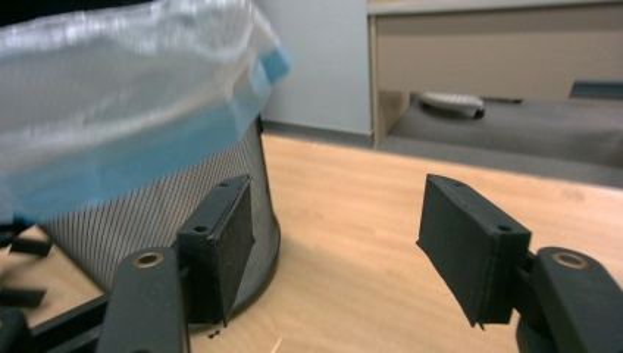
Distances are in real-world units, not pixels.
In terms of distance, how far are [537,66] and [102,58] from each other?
1.461m

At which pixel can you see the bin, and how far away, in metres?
[147,199], 0.225 metres

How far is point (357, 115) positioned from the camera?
1.724 metres

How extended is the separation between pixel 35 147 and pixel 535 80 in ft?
4.949

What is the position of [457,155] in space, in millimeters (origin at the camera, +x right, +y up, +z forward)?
(720, 103, 1562)

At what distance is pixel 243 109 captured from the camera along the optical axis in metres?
0.209

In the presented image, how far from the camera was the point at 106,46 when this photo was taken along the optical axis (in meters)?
0.150

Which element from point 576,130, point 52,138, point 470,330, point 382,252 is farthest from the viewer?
point 576,130

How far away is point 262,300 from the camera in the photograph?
0.335m

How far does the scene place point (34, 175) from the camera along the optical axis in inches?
6.31

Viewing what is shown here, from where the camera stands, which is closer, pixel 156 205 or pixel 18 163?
pixel 18 163

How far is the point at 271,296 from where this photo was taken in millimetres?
338

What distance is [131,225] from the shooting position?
23.4cm

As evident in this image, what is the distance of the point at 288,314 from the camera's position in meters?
0.318

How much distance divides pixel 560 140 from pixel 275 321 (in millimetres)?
1794

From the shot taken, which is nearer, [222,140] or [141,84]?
[141,84]

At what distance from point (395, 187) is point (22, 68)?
1.370 ft

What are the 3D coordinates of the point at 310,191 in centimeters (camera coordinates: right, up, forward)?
(0.0, -2.4, 48.5)
